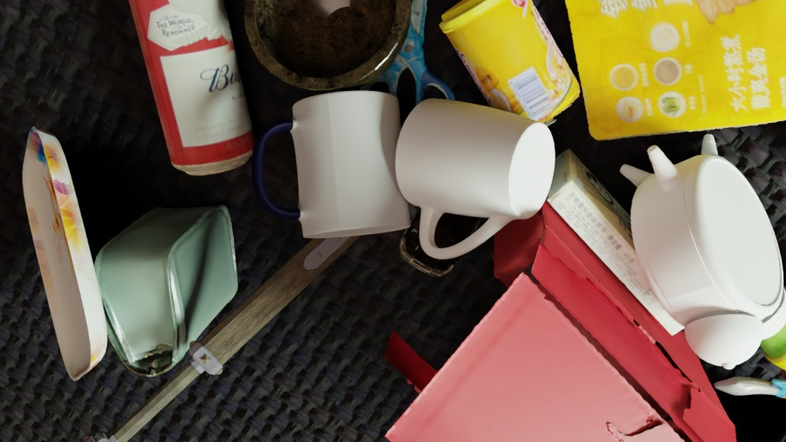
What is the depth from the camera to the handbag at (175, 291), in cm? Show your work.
Edge pixels: (158, 207), (157, 376)
True span parallel to the image plane ≈ 13.8 cm
Span in the image = √((158 − 157)² + (376 − 207)²) = 169 px
Focal length ≈ 770 px
Depth = focal length × true span / span in the image = 770 × 13.8 / 169 = 62.9 cm
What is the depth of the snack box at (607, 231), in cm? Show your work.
Edge pixels: (553, 183), (683, 328)
True span parallel to the image plane ≈ 15.4 cm
Span in the image = √((683 − 553)² + (328 − 183)²) = 195 px
Depth = focal length × true span / span in the image = 770 × 15.4 / 195 = 60.8 cm
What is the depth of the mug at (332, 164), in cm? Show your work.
Edge pixels: (253, 166), (395, 166)
True span parallel to the image plane ≈ 10.4 cm
Span in the image = 395 − 253 = 142 px
Depth = focal length × true span / span in the image = 770 × 10.4 / 142 = 56.4 cm
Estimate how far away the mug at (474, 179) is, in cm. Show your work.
Edge pixels: (453, 100), (453, 259)
True span parallel to the image plane ≈ 11.2 cm
Span in the image = 259 − 100 = 159 px
Depth = focal length × true span / span in the image = 770 × 11.2 / 159 = 54.2 cm
